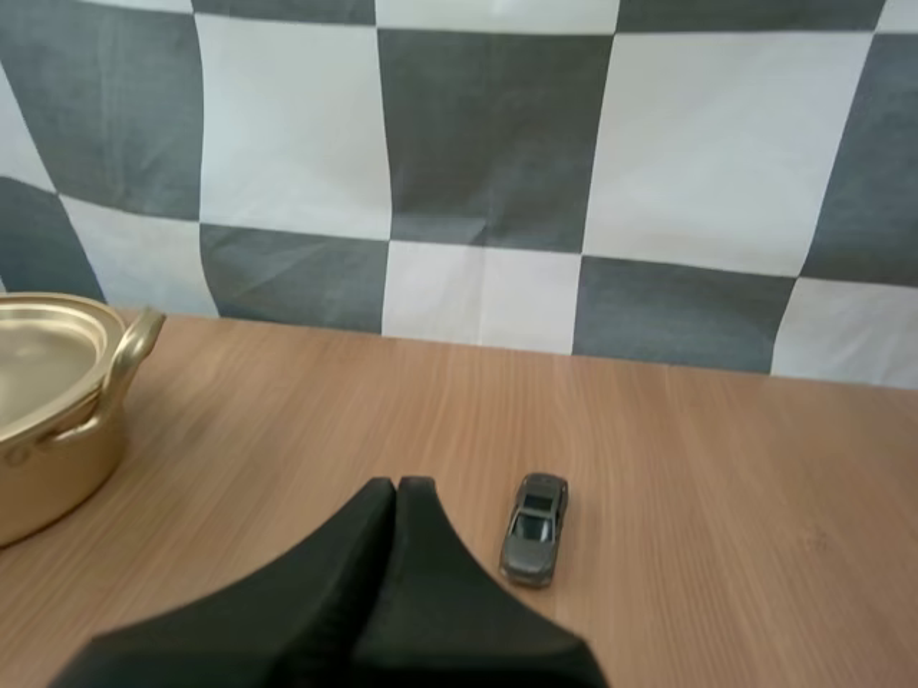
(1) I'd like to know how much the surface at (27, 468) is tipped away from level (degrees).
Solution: 78
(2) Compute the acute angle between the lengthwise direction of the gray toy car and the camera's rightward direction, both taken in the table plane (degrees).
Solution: 73
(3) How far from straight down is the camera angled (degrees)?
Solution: 60
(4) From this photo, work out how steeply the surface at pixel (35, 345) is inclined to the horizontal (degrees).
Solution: 12
